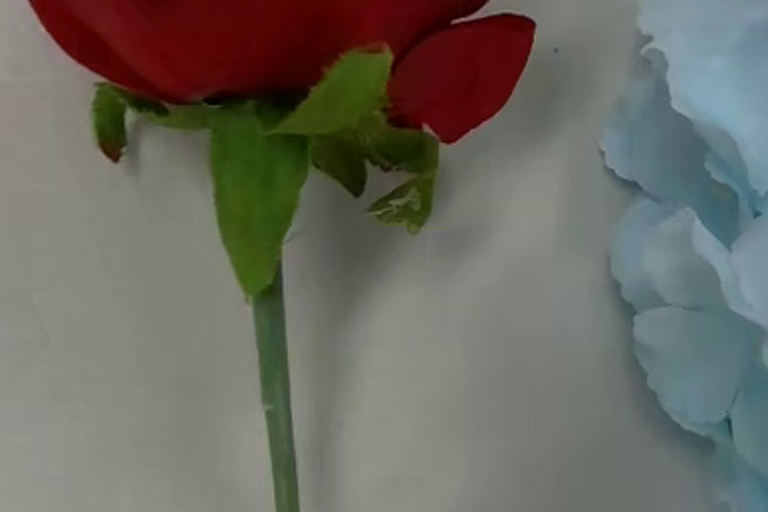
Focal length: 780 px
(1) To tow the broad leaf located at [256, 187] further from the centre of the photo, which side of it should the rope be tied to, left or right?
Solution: Left.
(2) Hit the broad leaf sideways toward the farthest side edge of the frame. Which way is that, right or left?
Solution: Right.
